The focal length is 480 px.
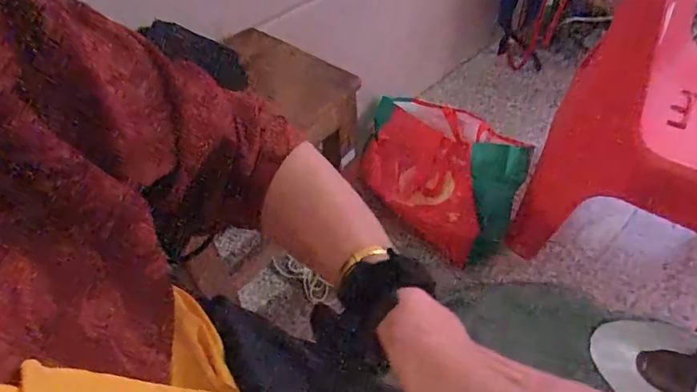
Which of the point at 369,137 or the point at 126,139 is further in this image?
the point at 369,137

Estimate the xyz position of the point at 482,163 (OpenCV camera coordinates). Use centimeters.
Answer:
(26.7, -6.4, 94.5)

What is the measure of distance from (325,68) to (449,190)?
1.401ft

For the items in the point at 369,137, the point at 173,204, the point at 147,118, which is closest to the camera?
the point at 147,118

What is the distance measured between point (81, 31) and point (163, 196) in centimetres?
10.2

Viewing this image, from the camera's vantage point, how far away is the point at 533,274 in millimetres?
911

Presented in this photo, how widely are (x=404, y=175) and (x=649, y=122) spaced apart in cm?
52.8

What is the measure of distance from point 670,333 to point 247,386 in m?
0.74

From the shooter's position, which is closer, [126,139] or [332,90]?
[126,139]

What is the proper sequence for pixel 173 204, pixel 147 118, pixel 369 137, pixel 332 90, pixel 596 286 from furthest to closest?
pixel 369 137 → pixel 596 286 → pixel 332 90 → pixel 173 204 → pixel 147 118

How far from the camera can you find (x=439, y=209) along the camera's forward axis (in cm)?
100.2

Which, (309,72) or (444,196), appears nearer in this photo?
(309,72)

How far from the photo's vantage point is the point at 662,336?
78.3 centimetres

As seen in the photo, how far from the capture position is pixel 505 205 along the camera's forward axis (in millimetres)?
930

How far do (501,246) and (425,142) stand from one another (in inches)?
10.66

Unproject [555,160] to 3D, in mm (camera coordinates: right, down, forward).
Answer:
(354, -61, 813)

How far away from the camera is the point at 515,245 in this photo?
0.93m

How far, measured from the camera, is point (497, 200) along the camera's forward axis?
0.94 m

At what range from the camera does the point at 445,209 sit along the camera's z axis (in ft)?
3.23

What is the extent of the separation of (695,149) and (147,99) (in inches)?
44.70

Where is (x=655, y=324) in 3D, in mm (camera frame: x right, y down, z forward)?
(512, 214, 792)

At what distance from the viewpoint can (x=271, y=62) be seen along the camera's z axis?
670mm

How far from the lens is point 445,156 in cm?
98.8
